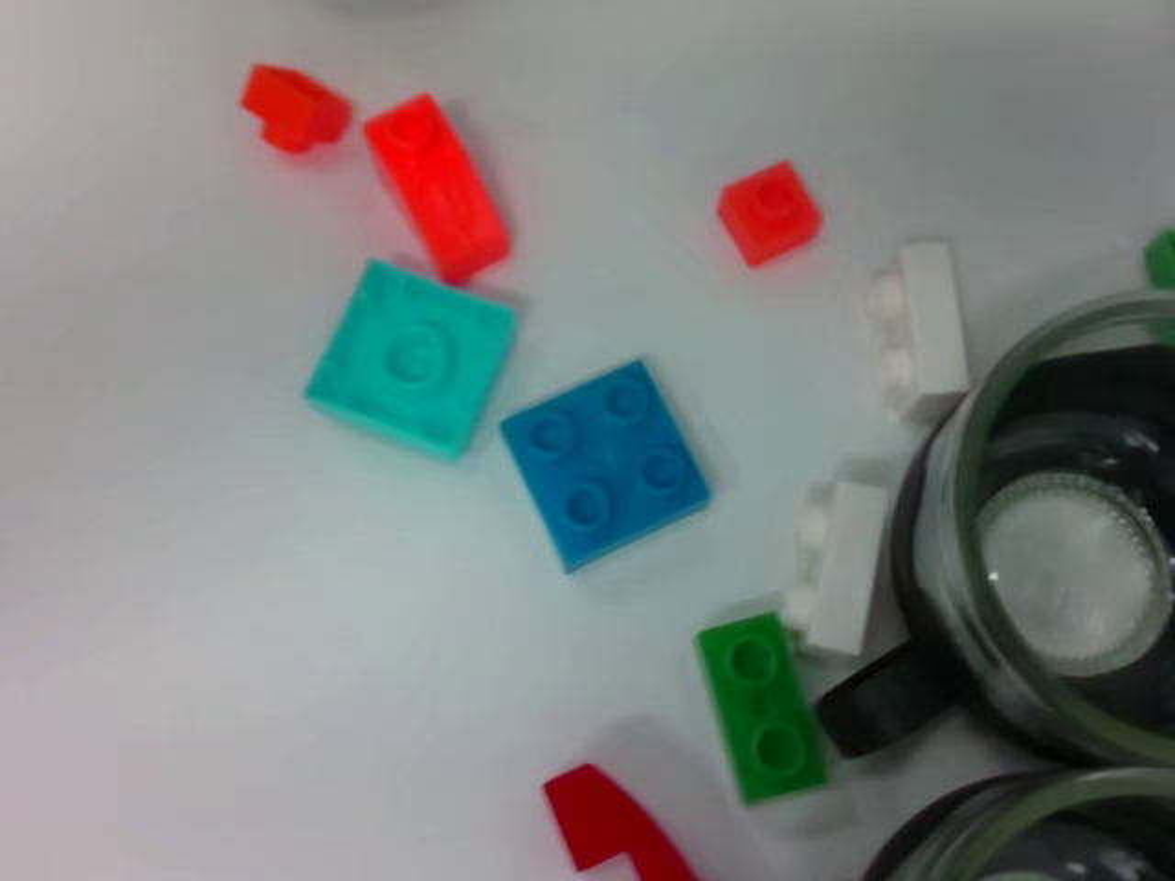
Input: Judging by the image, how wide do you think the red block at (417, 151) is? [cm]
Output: About 1.6 cm
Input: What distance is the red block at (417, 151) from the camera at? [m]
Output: About 0.232 m
